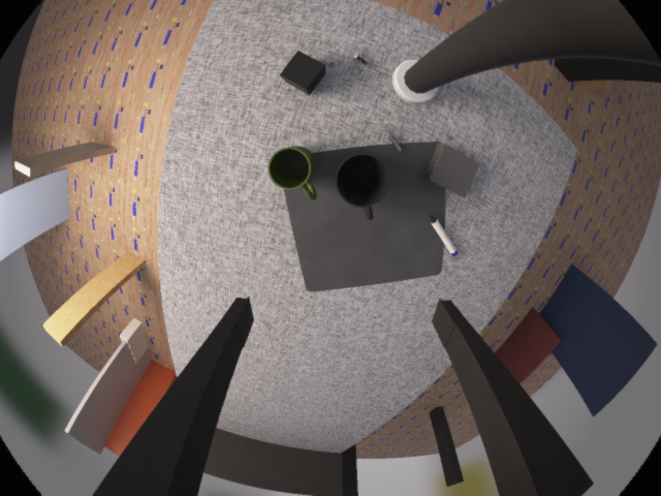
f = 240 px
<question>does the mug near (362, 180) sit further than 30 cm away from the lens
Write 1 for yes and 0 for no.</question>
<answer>1</answer>
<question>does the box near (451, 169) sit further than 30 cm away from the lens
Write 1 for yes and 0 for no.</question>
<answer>1</answer>
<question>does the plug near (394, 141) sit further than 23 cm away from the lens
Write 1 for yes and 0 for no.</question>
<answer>1</answer>
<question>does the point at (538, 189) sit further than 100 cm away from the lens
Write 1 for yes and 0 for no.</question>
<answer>0</answer>
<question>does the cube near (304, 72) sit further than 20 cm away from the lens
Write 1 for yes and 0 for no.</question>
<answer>1</answer>
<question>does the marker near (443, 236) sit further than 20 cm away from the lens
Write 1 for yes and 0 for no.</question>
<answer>1</answer>
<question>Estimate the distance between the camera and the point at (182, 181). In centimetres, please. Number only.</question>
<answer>44.9</answer>
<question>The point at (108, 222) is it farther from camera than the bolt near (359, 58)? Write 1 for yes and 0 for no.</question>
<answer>1</answer>
